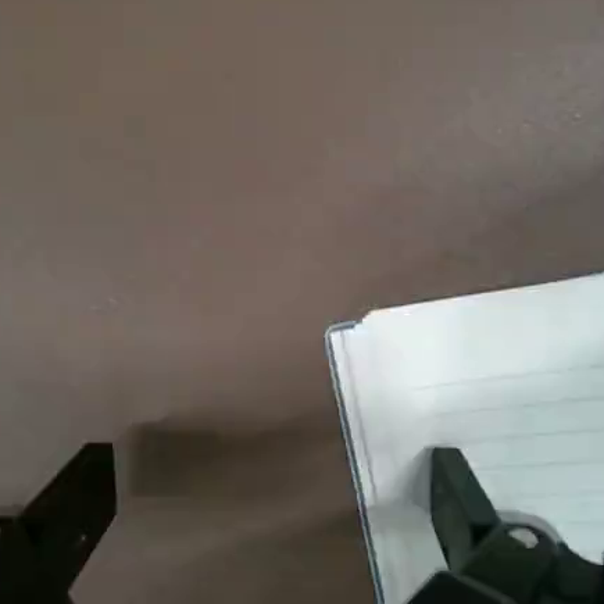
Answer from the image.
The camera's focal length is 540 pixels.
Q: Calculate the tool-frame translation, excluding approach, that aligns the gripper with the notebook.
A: 8.3 cm right; 2.2 cm up.
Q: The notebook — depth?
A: Approx. 13.9 cm.
